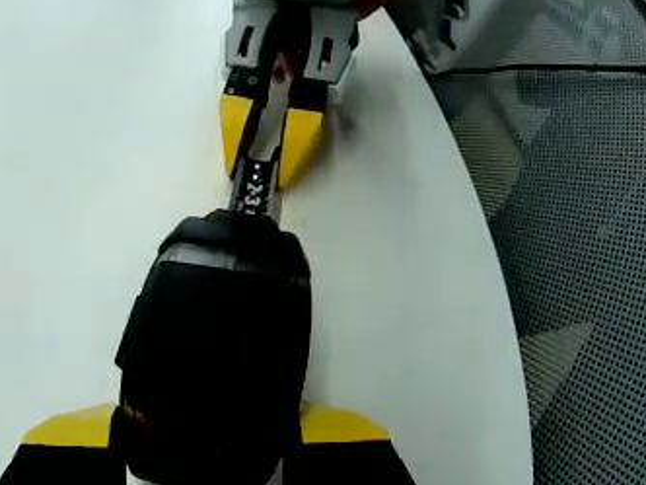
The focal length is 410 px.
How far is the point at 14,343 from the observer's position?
0.462 feet

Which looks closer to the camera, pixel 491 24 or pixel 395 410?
pixel 395 410

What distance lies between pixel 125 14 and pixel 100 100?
196mm

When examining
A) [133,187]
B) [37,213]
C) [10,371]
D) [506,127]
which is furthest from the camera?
[506,127]

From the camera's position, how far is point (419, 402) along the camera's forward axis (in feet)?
0.59

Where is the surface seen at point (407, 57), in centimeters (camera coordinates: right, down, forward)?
(10.5, -20.5, 43.2)

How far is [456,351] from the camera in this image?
201mm

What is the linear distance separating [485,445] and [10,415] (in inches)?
8.30

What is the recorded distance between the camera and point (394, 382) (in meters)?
0.18

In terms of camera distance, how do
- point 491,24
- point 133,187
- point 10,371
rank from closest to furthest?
point 10,371, point 133,187, point 491,24

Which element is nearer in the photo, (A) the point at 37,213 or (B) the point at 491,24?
(A) the point at 37,213

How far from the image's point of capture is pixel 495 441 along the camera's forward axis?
0.17 meters

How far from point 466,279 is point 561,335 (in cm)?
7.3

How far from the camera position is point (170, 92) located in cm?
28.4

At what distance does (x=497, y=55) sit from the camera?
1.116 feet

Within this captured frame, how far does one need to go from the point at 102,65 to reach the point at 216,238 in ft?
0.96

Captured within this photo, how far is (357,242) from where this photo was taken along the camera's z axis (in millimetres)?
231

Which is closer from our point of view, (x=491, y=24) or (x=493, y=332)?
(x=493, y=332)

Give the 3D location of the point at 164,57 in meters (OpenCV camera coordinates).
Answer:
(-0.135, -0.164, 0.318)

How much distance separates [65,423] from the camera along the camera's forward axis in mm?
81

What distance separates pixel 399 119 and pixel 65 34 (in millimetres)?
344

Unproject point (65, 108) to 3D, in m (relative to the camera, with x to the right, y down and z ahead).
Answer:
(-0.185, -0.098, 0.246)

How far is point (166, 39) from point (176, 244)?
1.094 feet
